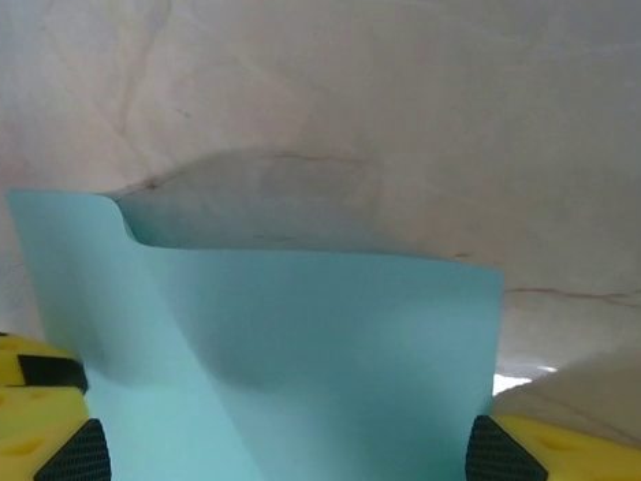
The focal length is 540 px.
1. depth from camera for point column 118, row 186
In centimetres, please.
~14.3 centimetres
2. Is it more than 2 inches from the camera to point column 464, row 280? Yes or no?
yes
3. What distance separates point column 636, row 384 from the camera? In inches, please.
~3.1 inches
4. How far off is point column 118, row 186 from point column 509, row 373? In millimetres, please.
~107 millimetres
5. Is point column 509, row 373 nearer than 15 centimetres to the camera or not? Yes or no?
yes
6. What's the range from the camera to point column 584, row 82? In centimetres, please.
~7.1 centimetres
